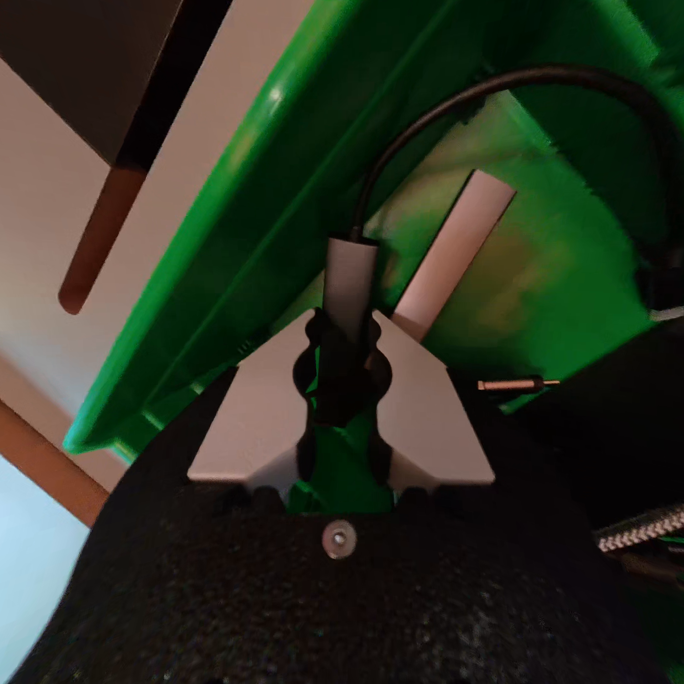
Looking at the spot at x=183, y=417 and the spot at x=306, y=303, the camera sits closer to the spot at x=183, y=417.
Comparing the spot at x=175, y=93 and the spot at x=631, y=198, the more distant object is the spot at x=175, y=93.
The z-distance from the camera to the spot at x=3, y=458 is twenty-six centimetres.
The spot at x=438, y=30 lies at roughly seven centimetres from the camera.
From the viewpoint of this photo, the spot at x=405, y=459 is seven centimetres away.
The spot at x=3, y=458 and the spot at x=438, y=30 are forty-three centimetres apart.
